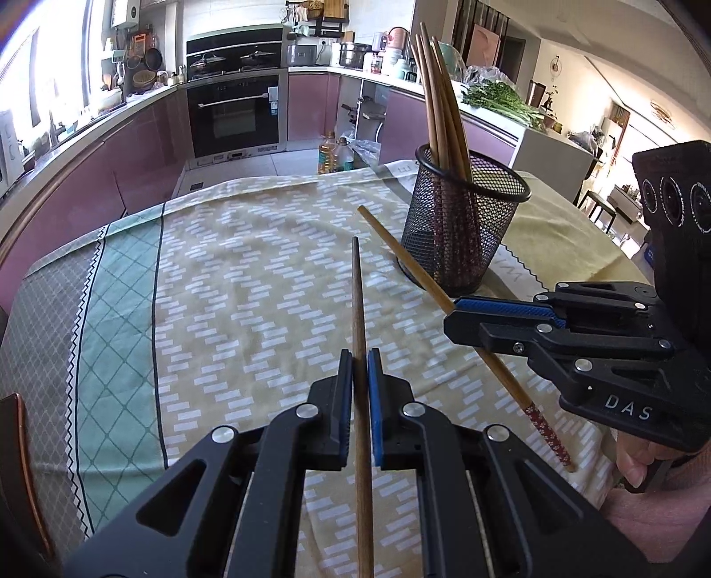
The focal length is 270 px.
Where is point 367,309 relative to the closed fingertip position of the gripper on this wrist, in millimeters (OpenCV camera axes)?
(7, -19, 62)

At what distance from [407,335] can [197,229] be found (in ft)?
0.709

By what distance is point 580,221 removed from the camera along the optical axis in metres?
0.358

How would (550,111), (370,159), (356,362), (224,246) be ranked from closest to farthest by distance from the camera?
(356,362) → (224,246) → (370,159) → (550,111)

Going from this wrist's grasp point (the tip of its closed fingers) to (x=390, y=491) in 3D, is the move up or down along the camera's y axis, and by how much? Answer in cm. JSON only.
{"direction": "down", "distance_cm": 7.1}

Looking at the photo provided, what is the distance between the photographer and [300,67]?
1.605 m

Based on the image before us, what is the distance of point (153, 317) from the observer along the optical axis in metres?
0.161

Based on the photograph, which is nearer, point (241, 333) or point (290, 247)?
point (241, 333)

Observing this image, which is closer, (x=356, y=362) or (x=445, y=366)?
(x=356, y=362)

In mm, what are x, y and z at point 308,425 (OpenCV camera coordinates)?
(-15, 41, 73)

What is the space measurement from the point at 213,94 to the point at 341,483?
2.355 metres

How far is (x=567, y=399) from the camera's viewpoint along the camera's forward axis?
0.068m

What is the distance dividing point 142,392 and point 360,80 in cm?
185.3

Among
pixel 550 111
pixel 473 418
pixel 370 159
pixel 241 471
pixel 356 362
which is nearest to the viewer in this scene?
pixel 241 471

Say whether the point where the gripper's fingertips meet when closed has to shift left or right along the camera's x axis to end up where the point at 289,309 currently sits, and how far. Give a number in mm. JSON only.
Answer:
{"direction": "left", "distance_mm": 47}

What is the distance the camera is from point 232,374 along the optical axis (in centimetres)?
14.7

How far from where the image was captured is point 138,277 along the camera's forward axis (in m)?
0.183

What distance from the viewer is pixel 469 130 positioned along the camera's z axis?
2.467 feet

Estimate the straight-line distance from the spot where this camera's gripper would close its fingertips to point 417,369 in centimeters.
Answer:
5.4

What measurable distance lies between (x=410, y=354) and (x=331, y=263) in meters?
0.096

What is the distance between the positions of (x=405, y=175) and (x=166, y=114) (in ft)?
6.398

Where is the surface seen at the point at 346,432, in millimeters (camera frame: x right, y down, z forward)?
(-3, 43, 74)

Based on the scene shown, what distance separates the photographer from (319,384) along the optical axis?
96 mm

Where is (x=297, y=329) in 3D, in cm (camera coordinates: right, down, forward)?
(-3.9, 2.8, 17.5)

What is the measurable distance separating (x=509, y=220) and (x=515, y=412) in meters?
0.131

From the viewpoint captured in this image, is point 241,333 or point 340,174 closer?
point 241,333

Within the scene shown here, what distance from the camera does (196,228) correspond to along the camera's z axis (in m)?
0.230
